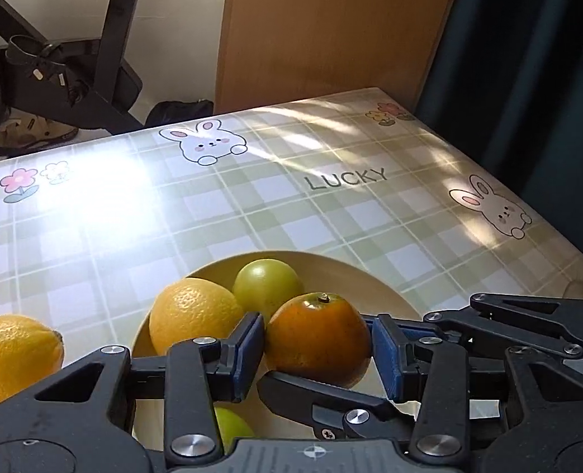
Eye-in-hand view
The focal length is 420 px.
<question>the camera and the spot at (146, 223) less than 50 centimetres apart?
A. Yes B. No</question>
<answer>A</answer>
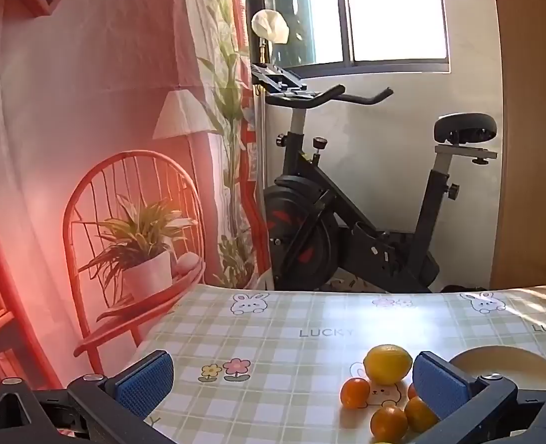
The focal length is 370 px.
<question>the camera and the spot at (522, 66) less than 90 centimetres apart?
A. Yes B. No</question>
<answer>A</answer>
